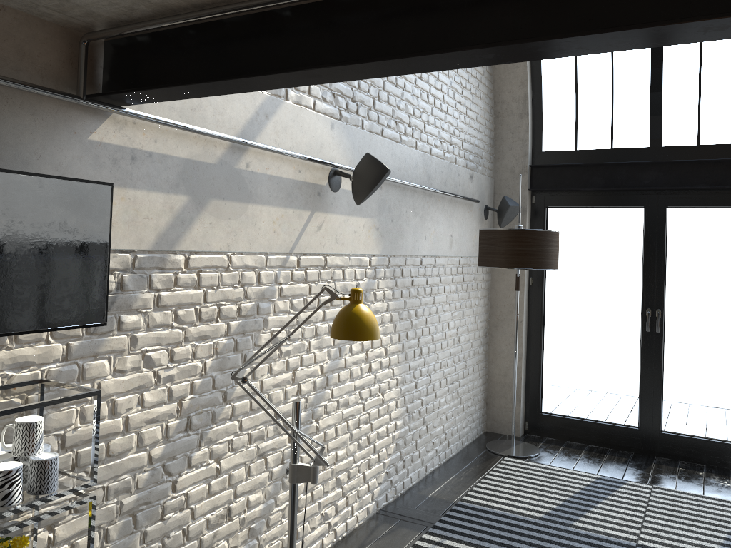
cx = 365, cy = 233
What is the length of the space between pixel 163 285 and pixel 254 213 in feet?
2.11

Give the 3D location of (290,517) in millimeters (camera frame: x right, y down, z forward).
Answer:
(-300, 1134, 2515)

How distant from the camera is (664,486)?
4918 millimetres

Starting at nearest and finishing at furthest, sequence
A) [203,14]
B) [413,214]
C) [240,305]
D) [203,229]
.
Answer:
[203,14] → [203,229] → [240,305] → [413,214]

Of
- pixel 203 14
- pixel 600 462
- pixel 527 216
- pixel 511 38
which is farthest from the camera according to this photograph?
pixel 527 216

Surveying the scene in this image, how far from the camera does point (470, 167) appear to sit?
18.7 feet

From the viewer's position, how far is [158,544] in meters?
2.55

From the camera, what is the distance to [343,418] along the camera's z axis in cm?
381

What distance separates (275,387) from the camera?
10.6ft

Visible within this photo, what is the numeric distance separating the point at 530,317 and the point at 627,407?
230 cm

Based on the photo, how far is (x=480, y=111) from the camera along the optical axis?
591 centimetres

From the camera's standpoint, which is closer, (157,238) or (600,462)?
(157,238)

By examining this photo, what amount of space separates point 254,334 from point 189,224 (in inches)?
27.5

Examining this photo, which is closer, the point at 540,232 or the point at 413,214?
the point at 540,232

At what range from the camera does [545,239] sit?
425 cm

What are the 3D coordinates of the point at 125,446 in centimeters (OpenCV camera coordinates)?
(-91, 81, 239)

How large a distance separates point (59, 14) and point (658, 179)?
514 cm

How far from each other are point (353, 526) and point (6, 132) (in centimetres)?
309

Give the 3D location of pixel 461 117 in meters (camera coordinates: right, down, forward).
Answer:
(0.83, -1.00, 5.48)

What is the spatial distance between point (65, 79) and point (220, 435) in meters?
1.65

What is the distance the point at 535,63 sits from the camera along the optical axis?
6120 millimetres

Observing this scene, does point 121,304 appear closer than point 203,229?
Yes

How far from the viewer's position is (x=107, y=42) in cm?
226
